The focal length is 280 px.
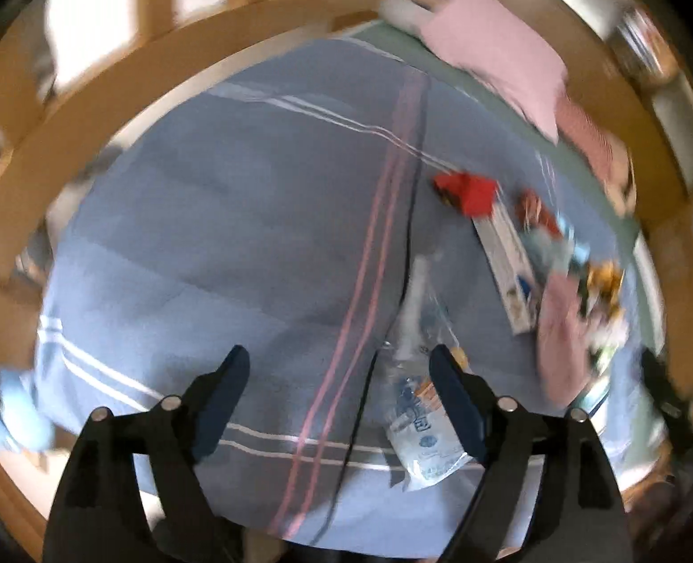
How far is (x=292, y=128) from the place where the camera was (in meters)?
0.25

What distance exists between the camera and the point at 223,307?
0.17 meters

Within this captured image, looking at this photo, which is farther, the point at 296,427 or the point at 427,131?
the point at 427,131

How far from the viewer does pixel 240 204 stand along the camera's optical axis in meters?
0.20

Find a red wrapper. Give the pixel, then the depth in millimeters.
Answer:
(466,191), 237 millimeters

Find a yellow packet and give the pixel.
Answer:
[606, 279]

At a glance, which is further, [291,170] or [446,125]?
[446,125]

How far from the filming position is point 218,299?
17.5cm

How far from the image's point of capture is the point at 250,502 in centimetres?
13.4

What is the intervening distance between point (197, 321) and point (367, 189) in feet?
0.61

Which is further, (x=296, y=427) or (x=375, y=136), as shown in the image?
(x=375, y=136)

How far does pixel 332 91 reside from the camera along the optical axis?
0.965 feet

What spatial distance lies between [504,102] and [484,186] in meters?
0.54

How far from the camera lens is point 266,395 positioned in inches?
6.41

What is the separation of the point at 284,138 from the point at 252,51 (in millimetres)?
172

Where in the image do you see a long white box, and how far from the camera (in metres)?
[509, 271], 0.242 metres

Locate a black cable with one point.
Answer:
(408, 240)

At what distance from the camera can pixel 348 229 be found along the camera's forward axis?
0.742 ft

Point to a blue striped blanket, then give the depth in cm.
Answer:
(260, 222), 20.4 cm

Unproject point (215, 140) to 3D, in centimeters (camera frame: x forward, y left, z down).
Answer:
(21.8, 12.6, -13.6)

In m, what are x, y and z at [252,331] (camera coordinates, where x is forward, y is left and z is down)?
(0.175, 0.063, 0.033)

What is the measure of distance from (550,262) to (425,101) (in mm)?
301
